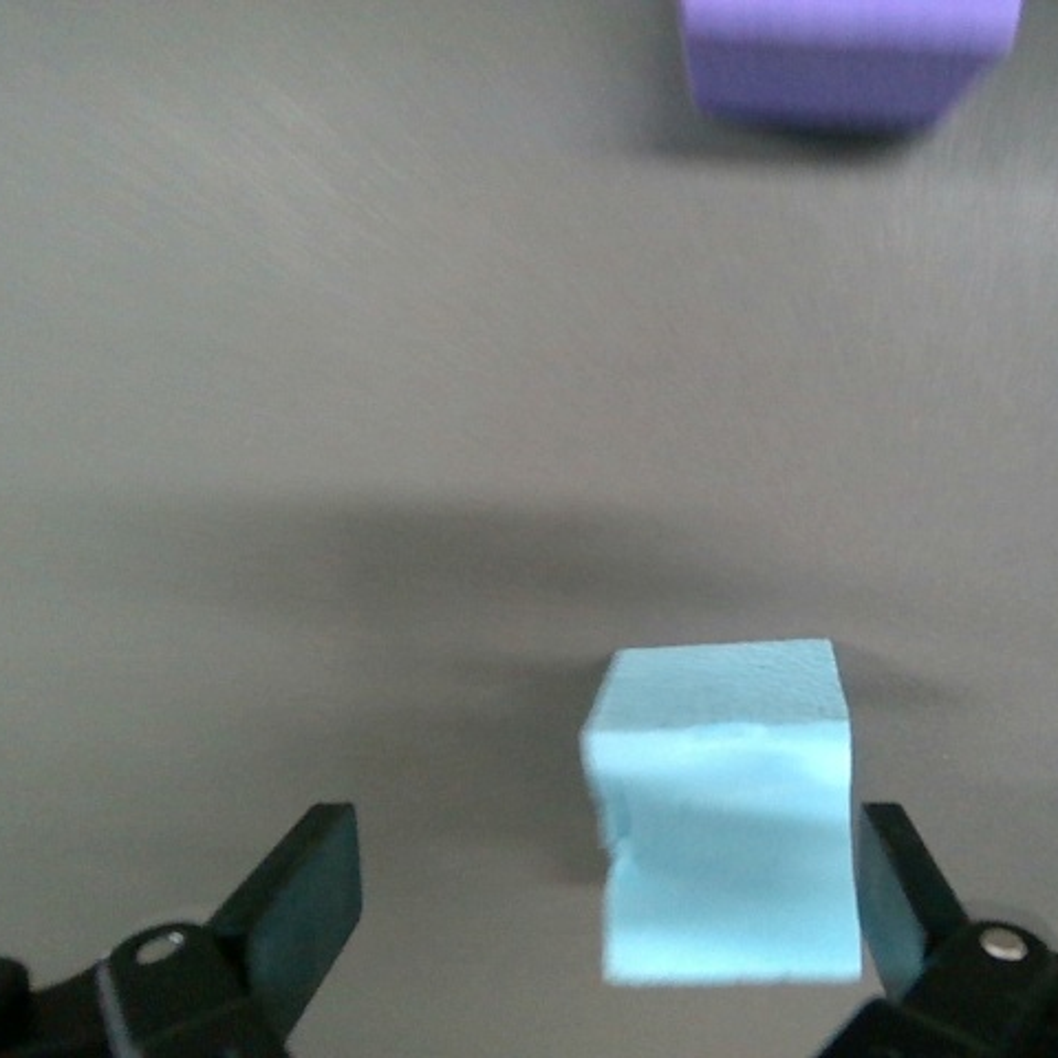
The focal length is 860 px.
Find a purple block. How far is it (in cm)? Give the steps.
Pixel: (851, 49)
Edges: (686, 68), (992, 68)
Apparent span = 992 - 686 = 306 px
Real span ≈ 6.6 cm
Depth = focal length * real span / apparent span = 860 * 6.6 / 306 = 18.5 cm
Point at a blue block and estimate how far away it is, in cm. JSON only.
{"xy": [728, 838], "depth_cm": 17.7}
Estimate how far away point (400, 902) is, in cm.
26.6
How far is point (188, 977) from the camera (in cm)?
9.9
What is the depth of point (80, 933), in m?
0.279
